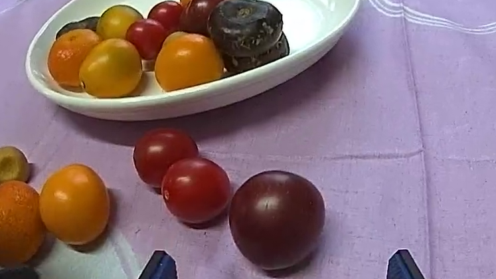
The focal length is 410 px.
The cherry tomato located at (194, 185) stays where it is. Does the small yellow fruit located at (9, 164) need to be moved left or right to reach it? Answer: right
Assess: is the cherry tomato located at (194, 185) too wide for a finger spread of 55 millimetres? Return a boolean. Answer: False
